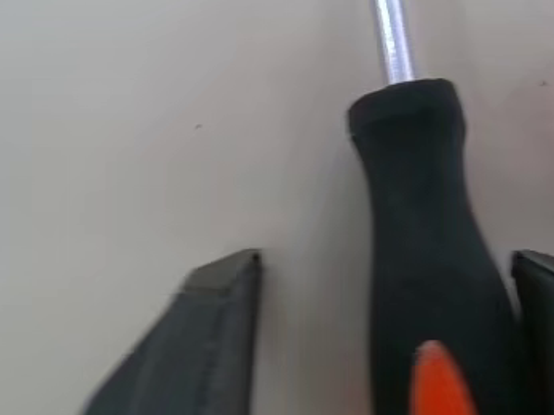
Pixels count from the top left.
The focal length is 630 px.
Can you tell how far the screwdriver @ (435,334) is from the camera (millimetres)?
85 mm.
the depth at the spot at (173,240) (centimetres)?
10.9 cm.
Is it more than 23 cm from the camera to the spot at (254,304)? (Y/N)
N.
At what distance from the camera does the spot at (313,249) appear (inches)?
4.2 in.
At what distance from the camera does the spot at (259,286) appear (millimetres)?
104 mm.
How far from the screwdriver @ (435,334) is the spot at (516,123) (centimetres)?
4.5 cm.
